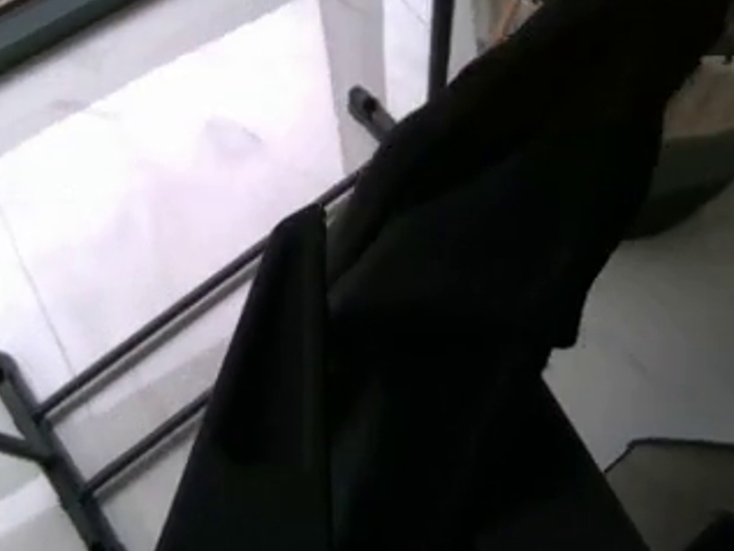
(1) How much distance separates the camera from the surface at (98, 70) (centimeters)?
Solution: It's about 132.4 cm away.
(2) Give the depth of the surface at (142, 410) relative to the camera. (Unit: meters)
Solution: Close to 1.105 m.
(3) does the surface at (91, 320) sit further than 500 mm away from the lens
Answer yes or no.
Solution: yes
